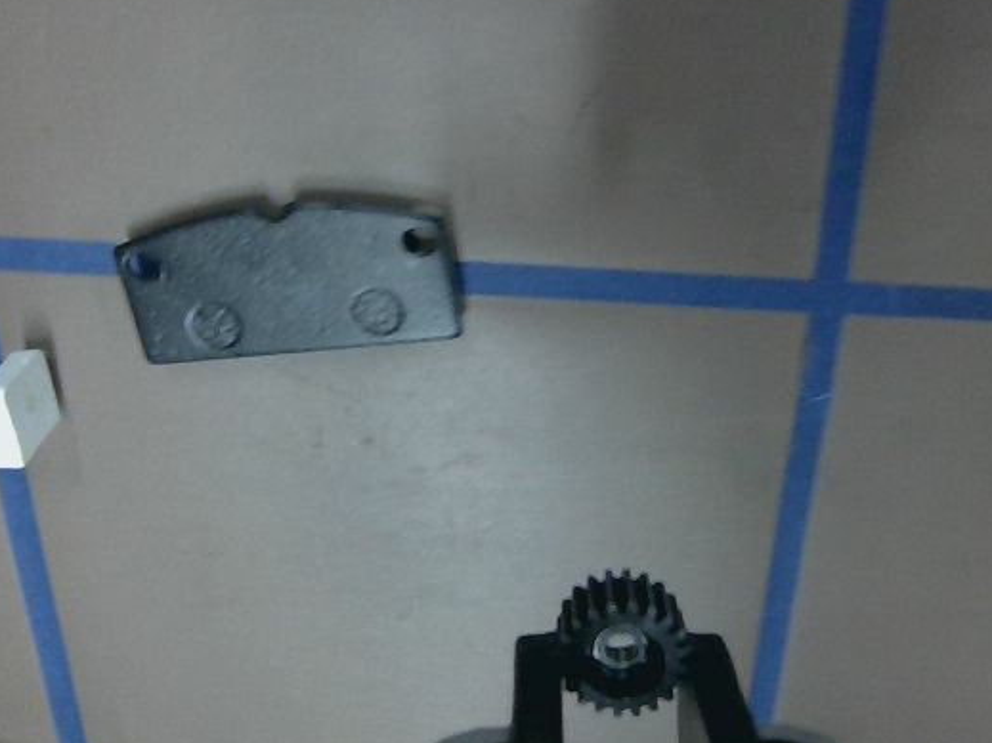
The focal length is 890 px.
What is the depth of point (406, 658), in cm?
30.1
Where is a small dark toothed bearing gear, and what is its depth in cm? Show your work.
Position in the image: (618, 625)
Opposite edges: (622, 573), (622, 711)
Span in pixels = 711 - 573 = 138 px
Physical span ≈ 2.3 cm
Depth = focal length × physical span / span in pixels = 890 × 2.3 / 138 = 14.8 cm
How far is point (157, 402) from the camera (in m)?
0.262
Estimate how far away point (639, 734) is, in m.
0.316
